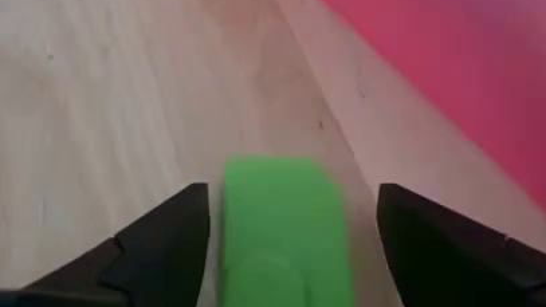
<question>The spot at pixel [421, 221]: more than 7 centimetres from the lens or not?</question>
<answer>yes</answer>
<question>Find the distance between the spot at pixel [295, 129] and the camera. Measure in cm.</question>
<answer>10.9 centimetres</answer>
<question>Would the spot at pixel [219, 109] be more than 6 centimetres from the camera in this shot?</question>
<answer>yes</answer>
